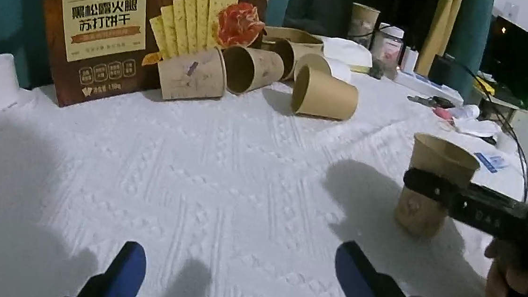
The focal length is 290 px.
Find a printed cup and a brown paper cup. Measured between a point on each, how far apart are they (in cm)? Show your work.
Printed cup: pixel (251, 68), depth ≈ 41.1 cm
Brown paper cup: pixel (319, 93), depth ≈ 36.1 cm
Gap across the image ≈ 10.0 cm
Depth gap = 41.1 - 36.1 = 5.0 cm
Total distance = √(gap across the image² + depth gap²) = √(10.0² + 5.0²) = 11.2 cm
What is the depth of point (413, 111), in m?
0.48
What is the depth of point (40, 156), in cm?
26.4
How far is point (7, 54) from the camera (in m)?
0.30
